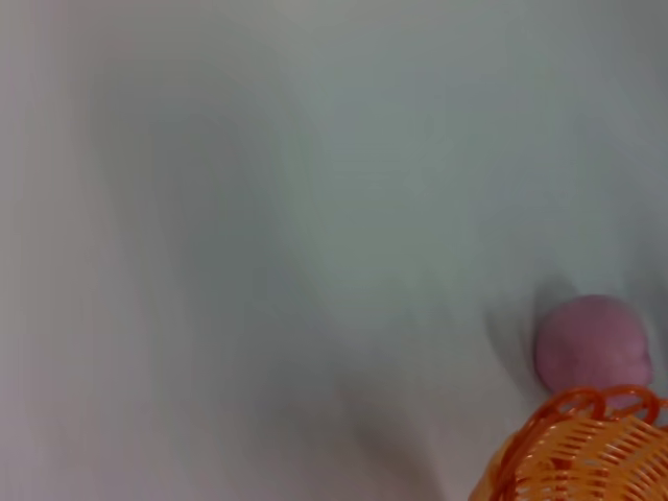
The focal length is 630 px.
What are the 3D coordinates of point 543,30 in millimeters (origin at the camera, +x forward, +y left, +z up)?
(476, -161, 166)

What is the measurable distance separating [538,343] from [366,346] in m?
0.11

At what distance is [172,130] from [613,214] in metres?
0.33

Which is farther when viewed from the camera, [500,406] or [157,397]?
[500,406]

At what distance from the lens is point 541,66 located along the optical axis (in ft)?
1.50

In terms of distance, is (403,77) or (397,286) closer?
(397,286)

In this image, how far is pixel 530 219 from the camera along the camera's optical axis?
0.39 m

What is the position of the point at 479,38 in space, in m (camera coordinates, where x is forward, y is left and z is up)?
(0.421, -0.100, 0.142)

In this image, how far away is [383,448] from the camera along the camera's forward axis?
27.4cm

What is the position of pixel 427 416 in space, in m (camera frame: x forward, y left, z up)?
(0.295, -0.046, -0.075)

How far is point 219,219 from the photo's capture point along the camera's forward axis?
26.0 centimetres

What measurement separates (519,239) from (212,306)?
0.21 m

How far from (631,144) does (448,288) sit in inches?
10.73

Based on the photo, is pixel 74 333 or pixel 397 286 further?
pixel 397 286

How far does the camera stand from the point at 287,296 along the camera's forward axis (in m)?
0.27

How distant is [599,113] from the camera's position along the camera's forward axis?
490 mm

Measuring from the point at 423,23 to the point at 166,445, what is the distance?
28.8 cm

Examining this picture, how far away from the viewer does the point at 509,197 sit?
0.39m

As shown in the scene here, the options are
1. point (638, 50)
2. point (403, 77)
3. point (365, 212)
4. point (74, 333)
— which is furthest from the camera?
point (638, 50)

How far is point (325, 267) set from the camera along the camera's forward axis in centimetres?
28.5

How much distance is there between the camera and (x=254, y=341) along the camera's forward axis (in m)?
0.25

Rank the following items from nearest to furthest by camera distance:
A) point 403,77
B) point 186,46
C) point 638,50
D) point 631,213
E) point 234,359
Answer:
1. point 234,359
2. point 186,46
3. point 403,77
4. point 631,213
5. point 638,50

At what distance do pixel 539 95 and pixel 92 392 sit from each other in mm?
359
